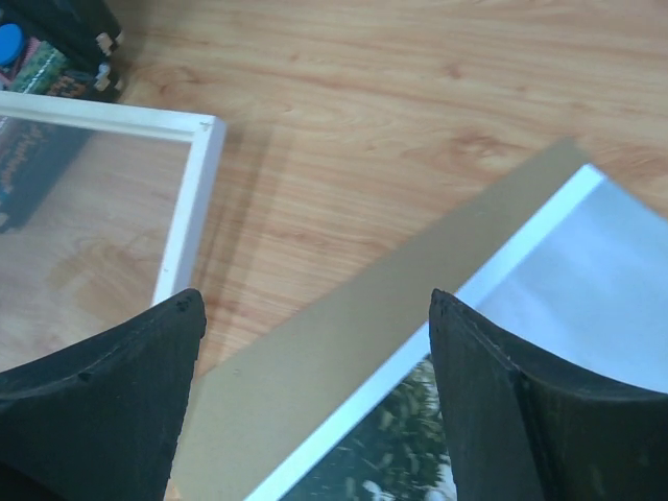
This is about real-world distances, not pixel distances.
Compute the norm of the vector from the point at (342, 115) to the point at (426, 440). Answer: It comes to 27.4 cm.
Compute the norm of the vector from the point at (486, 225) to the point at (232, 263). Answer: It comes to 21.5 cm.
Compute the norm of the vector from the point at (530, 67) to the point at (549, 57). Answer: It comes to 1.6 cm.
Estimate depth: the point at (486, 225). Answer: It's about 34.4 cm away.
How far is the point at (530, 67) from where the picture was taken? Answer: 36.4 cm from the camera.
